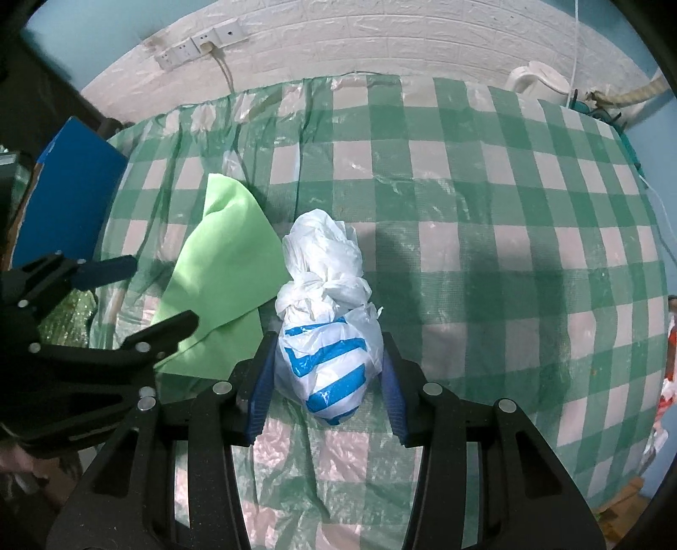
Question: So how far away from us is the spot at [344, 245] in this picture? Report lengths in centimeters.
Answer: 11 cm

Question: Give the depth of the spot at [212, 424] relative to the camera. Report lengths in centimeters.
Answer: 6 cm

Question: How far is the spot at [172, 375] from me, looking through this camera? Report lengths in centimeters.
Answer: 17 cm

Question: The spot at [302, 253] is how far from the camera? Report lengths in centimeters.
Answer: 11 cm

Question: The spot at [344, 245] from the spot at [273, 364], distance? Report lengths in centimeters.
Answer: 6 cm

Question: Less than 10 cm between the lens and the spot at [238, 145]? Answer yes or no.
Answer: no

